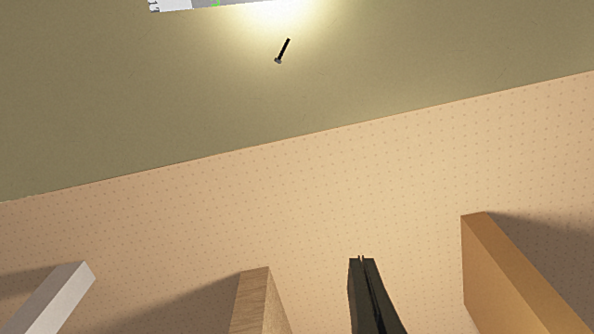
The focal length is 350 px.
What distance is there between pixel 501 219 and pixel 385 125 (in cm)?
68.3

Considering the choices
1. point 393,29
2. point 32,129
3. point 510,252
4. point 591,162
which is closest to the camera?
point 393,29

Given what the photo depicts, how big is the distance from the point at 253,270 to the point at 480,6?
1.42 meters

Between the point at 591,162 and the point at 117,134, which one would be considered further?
the point at 591,162

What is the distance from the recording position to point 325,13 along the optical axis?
0.38 metres

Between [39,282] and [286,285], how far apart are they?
1.16 meters

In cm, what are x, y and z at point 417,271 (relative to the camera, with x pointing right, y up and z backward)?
(55.4, -48.1, -159.9)

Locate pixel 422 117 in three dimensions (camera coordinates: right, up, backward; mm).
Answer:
(464, 183, -1278)

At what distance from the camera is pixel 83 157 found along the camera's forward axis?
45.5cm

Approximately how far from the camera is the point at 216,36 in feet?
1.28

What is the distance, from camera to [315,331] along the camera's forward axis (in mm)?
1771

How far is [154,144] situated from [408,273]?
4.754 feet

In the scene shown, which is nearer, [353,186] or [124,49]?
[124,49]

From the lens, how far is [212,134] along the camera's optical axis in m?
0.44

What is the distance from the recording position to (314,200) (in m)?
1.43

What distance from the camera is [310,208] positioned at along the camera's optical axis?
144.9 cm

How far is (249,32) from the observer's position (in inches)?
15.31

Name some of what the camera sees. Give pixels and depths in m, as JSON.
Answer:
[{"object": "bolt", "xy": [282, 51], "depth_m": 0.392}]
